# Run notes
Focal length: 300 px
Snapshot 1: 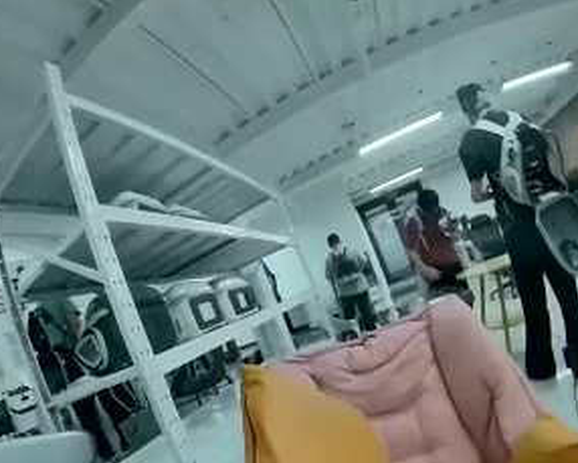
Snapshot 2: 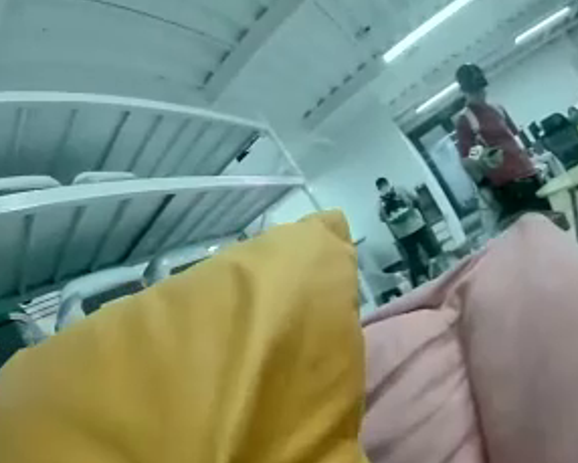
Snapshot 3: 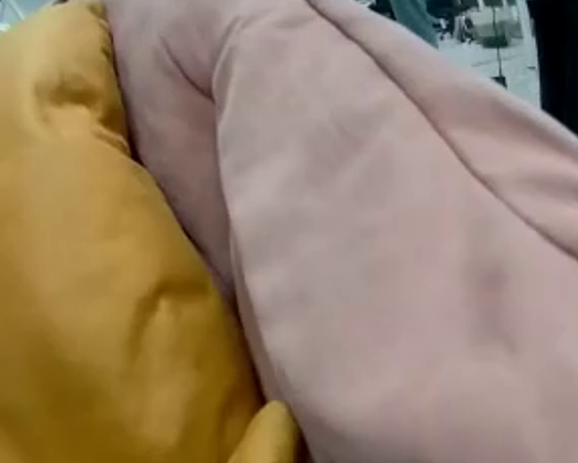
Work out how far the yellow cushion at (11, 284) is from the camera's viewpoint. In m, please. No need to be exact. 0.1 m
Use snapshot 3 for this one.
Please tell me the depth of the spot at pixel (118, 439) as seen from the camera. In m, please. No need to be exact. 0.1 m
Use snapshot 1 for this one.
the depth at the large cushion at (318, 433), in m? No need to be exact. 0.5 m
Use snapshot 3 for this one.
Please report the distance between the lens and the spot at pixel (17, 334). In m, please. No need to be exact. 0.1 m
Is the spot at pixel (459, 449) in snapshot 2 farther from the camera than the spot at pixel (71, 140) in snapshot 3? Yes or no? Yes
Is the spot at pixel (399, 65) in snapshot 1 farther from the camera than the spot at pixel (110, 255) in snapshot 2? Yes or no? Yes
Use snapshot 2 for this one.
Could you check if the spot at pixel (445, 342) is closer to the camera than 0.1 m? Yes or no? No
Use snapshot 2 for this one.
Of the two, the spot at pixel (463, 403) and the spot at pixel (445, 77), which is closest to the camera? The spot at pixel (463, 403)
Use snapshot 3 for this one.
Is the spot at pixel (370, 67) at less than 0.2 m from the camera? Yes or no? Yes
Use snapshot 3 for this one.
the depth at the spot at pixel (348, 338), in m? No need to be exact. 0.1 m
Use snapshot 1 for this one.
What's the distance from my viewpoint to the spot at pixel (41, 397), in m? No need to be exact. 0.7 m
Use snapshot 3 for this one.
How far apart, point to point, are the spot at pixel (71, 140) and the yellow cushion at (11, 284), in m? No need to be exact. 0.1 m
